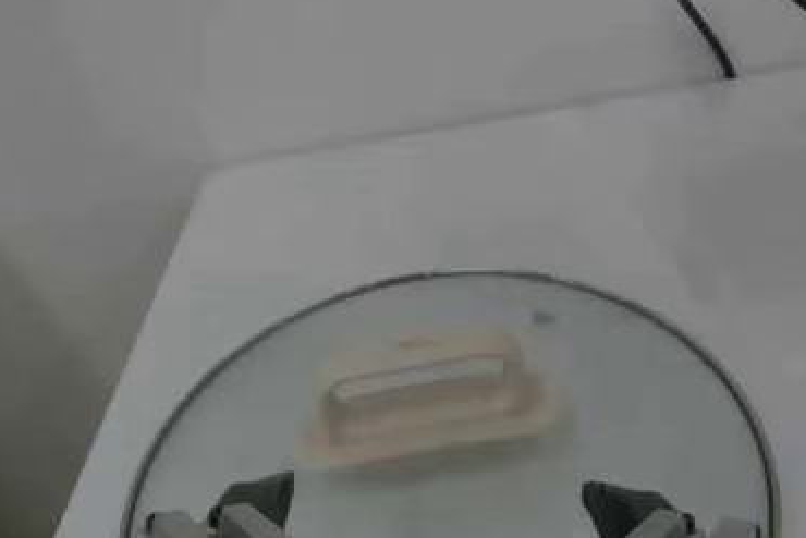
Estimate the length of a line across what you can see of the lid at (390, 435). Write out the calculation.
True size ≈ 27.9 cm
Endpoints: (139, 473), (732, 384)
Size in the image = √((732 − 139)² + (473 − 384)²) = 600 px
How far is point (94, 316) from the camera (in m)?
0.704
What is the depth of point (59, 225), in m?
0.644
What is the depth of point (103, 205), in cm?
63.5
